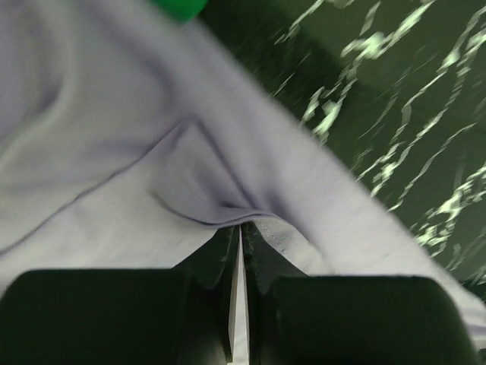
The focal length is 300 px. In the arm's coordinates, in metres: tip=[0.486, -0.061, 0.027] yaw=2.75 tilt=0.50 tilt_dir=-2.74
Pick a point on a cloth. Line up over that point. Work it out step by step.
Cloth: at (156, 146)
Going straight down, the gripper lands at: (227, 201)
Offset right in the image: about -0.033 m
Offset up in the image: about 0.036 m
Image right, in the arm's axes = (cos(yaw), sin(yaw)) = (cos(2.75), sin(2.75)) = (-0.924, 0.382)
Image up, in the arm's axes = (-sin(yaw), cos(yaw)) = (-0.382, -0.924)
Move = offset right * image right + offset up * image up = -0.033 * (-0.924, 0.382) + 0.036 * (-0.382, -0.924) = (0.017, -0.046) m
Goal = tip + move = (0.486, -0.061) + (0.017, -0.046) = (0.503, -0.107) m
Length of the move = sqrt(0.017^2 + (-0.046)^2) = 0.049 m
Lined up before moving (within 0.02 m)? 0.049 >= 0.02, so no
